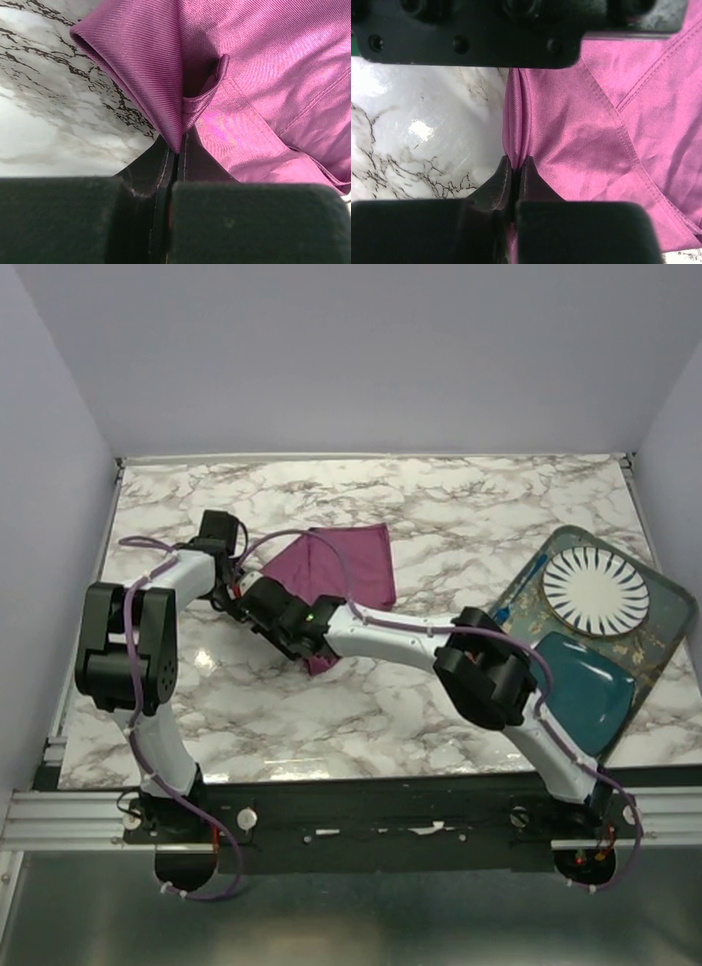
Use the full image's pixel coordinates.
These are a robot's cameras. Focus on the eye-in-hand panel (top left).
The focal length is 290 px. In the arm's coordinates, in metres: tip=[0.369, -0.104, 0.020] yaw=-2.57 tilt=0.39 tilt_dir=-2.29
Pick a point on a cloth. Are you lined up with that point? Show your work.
Cloth: at (286, 38)
Going straight down, the gripper lands at: (179, 123)
Offset right in the image: about 0.054 m
Offset up in the image: about 0.041 m
Image right, in the arm's axes = (cos(yaw), sin(yaw)) = (cos(-2.57), sin(-2.57)) = (-0.841, -0.541)
Image up, in the arm's axes = (-sin(yaw), cos(yaw)) = (0.541, -0.841)
Move = offset right * image right + offset up * image up = 0.054 * (-0.841, -0.541) + 0.041 * (0.541, -0.841) = (-0.023, -0.064) m
Target = tip + move = (0.369, -0.104) + (-0.023, -0.064) = (0.346, -0.168) m
Length of the move = sqrt((-0.023)^2 + (-0.064)^2) = 0.068 m
Lined up (within 0.02 m)? 0.068 >= 0.02, so no
